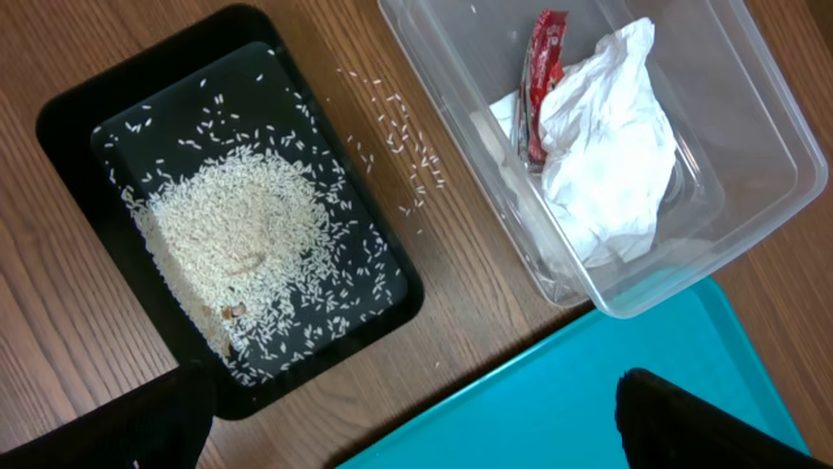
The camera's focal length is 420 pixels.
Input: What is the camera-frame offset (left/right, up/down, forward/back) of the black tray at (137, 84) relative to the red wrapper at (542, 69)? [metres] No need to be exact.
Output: Left by 0.32 m, then down by 0.02 m, then back by 0.01 m.
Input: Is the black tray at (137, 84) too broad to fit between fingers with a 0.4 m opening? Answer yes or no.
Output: No.
